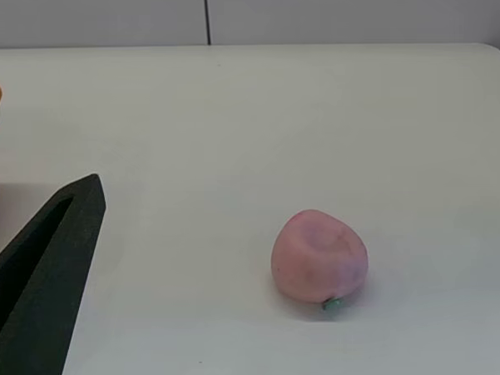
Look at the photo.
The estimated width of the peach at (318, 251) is 5.8 cm.
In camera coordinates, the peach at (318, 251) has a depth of 31.6 cm.
